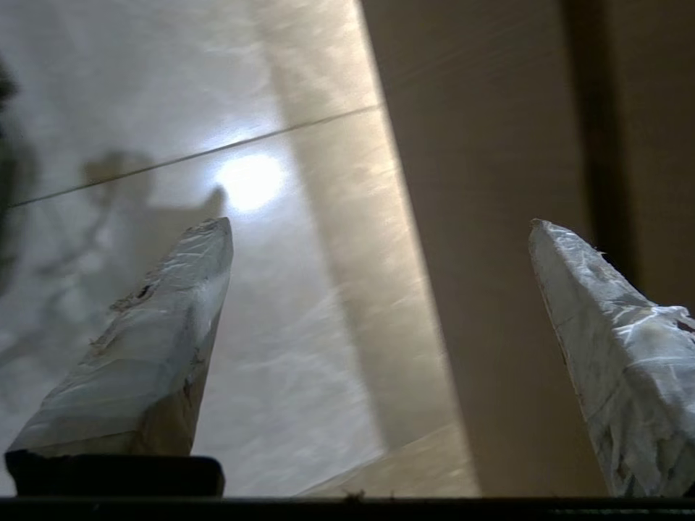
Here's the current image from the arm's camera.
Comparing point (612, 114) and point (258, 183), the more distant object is point (258, 183).
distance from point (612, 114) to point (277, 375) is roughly 24.1 inches
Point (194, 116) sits 25.6 inches from the camera.
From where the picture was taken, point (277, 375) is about 29.3 inches away.
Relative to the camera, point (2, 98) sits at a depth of 22.9 inches.
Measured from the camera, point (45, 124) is 23.7 inches away.
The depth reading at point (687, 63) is 8.1 inches.
